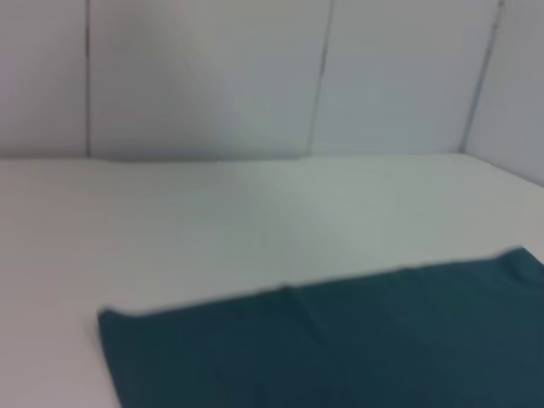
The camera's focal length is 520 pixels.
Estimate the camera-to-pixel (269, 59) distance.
That's 87.5 cm.
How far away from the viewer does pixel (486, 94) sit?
About 108.6 cm from the camera.
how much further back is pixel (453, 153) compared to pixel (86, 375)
Estimated 75.3 cm.
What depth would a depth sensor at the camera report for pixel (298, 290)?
Approximately 52.6 cm.
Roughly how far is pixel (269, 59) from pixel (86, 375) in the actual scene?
Around 63.4 cm.
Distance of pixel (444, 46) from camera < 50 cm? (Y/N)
N.
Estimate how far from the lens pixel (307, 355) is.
Maybe 43.2 cm.
